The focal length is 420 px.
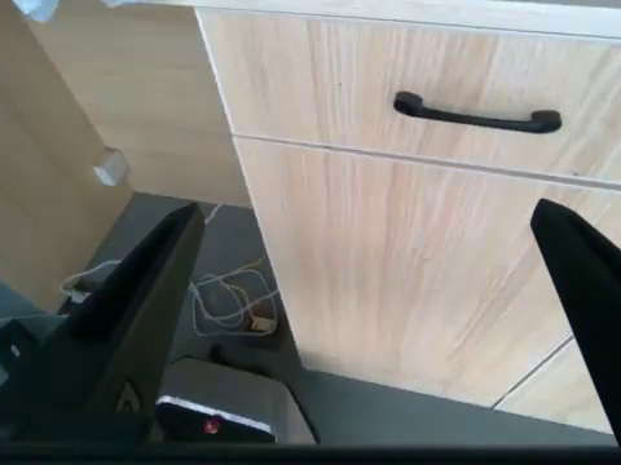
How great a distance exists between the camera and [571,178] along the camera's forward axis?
1.215 feet

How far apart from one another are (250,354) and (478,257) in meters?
0.78

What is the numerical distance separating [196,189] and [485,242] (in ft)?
3.47

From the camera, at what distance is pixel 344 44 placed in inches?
12.76

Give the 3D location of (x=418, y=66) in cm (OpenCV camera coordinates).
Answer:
(8.5, -13.1, 32.6)

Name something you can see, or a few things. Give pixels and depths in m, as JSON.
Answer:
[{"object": "drawers", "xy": [471, 123], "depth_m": 0.335}]

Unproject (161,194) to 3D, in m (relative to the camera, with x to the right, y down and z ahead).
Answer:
(-0.487, -0.125, 1.412)

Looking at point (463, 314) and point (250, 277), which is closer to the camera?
point (463, 314)

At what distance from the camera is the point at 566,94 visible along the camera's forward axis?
0.32 meters

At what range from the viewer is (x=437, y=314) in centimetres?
62.8

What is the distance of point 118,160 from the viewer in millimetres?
1298

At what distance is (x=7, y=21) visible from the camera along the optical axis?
94.4 centimetres

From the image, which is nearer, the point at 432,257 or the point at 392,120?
the point at 392,120

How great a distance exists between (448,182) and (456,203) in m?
0.03

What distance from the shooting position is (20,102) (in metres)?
1.01

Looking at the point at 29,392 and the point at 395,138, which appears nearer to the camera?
the point at 29,392

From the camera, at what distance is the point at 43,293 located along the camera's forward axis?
118.4 centimetres

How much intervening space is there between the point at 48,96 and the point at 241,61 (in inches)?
36.57
